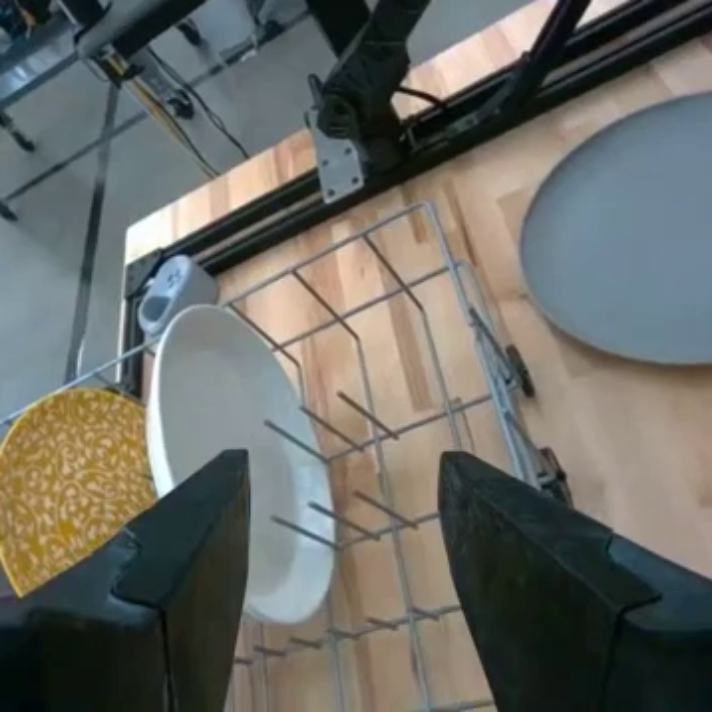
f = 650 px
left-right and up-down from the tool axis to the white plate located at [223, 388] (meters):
0.058 to the left, 0.121 down
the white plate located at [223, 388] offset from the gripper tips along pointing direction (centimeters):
33.8
